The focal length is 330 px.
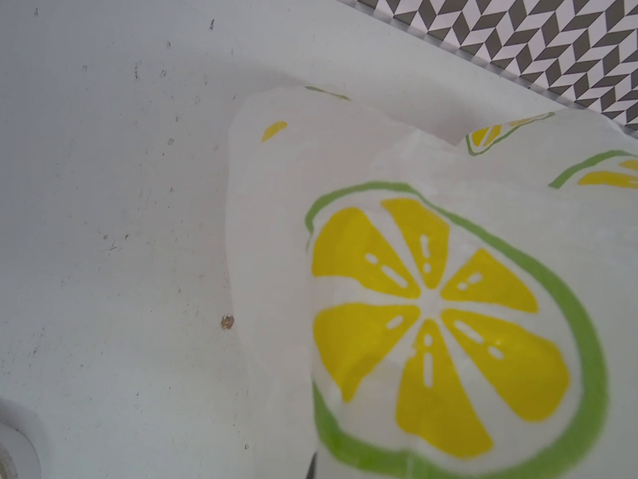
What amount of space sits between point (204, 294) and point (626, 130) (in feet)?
2.169

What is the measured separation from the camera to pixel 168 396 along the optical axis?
0.795 ft

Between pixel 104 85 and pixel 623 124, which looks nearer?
pixel 104 85

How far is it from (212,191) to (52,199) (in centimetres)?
12.4

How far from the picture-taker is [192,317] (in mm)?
266

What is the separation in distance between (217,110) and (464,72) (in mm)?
318

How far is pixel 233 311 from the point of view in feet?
0.902

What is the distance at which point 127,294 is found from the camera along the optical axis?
0.258 meters

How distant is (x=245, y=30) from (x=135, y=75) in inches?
4.97

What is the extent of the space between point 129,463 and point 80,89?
0.294 m

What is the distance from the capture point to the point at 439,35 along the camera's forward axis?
47.2 centimetres

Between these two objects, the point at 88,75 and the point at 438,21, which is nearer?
the point at 88,75

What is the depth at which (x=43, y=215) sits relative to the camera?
0.856 ft

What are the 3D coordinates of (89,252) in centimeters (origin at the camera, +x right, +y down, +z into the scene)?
(-18.2, 1.1, 26.1)

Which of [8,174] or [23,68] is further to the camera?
[23,68]

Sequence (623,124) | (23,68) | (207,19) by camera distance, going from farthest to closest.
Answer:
(623,124)
(207,19)
(23,68)

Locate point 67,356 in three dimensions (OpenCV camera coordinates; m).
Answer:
(-0.184, 0.081, 0.234)

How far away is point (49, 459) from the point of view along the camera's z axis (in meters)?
0.211

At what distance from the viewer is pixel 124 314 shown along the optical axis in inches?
9.95

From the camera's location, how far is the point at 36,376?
224 mm

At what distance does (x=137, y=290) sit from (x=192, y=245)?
0.055 metres

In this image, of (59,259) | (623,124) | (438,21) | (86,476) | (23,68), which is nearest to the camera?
(86,476)

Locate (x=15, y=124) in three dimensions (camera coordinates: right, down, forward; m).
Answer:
(-0.248, -0.086, 0.278)
